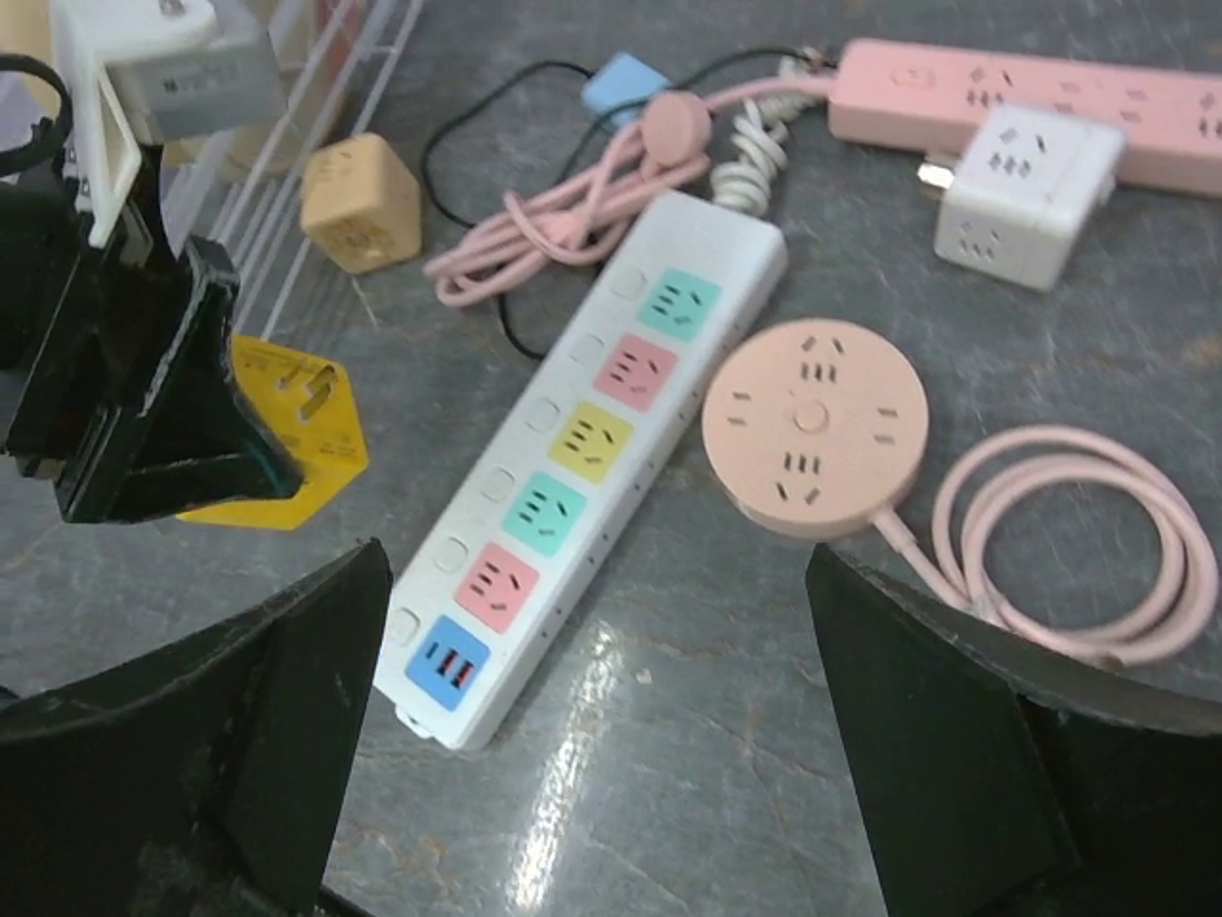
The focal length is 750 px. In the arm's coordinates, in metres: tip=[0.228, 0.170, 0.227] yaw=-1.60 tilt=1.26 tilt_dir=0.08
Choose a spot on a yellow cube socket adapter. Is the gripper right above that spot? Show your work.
Yellow cube socket adapter: at (298, 392)
Where the gripper would land: (748, 670)
Offset right in the image ≈ -0.167 m
Offset up in the image ≈ 0.110 m
Image right, in the arm's axes = (cos(yaw), sin(yaw)) = (cos(-1.60), sin(-1.60)) = (-0.029, -1.000)
Image up, in the arm's axes = (-sin(yaw), cos(yaw)) = (1.000, -0.029)
Move = offset right · image right + offset up · image up = -0.167 · (-0.029, -1.000) + 0.110 · (1.000, -0.029) = (0.115, 0.164) m
New position = tip + move = (0.228, 0.170) + (0.115, 0.164) = (0.343, 0.334) m
Length of the move = √(0.115² + 0.164²) = 0.200 m
Lined up (within 0.02 m)? 0.200 ≥ 0.02, so no
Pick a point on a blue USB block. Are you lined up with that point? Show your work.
Blue USB block: at (625, 81)
Where the gripper would land: (748, 670)
Offset right in the image ≈ -0.044 m
Offset up in the image ≈ 0.341 m
Image right, in the arm's axes = (cos(yaw), sin(yaw)) = (cos(-1.60), sin(-1.60)) = (-0.029, -1.000)
Image up, in the arm's axes = (-sin(yaw), cos(yaw)) = (1.000, -0.029)
Move = offset right · image right + offset up · image up = -0.044 · (-0.029, -1.000) + 0.341 · (1.000, -0.029) = (0.342, 0.034) m
New position = tip + move = (0.228, 0.170) + (0.342, 0.034) = (0.570, 0.204) m
Length of the move = √(0.342² + 0.034²) = 0.344 m
Lined up (within 0.02 m)? 0.344 ≥ 0.02, so no
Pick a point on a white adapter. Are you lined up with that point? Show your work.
White adapter: at (1033, 176)
Where the gripper would land: (748, 670)
Offset right in the image ≈ 0.144 m
Offset up in the image ≈ 0.193 m
Image right, in the arm's axes = (cos(yaw), sin(yaw)) = (cos(-1.60), sin(-1.60)) = (-0.029, -1.000)
Image up, in the arm's axes = (-sin(yaw), cos(yaw)) = (1.000, -0.029)
Move = offset right · image right + offset up · image up = 0.144 · (-0.029, -1.000) + 0.193 · (1.000, -0.029) = (0.189, -0.150) m
New position = tip + move = (0.228, 0.170) + (0.189, -0.150) = (0.417, 0.020) m
Length of the move = √(0.189² + (-0.150)²) = 0.241 m
Lined up (within 0.02 m)? 0.241 ≥ 0.02, so no
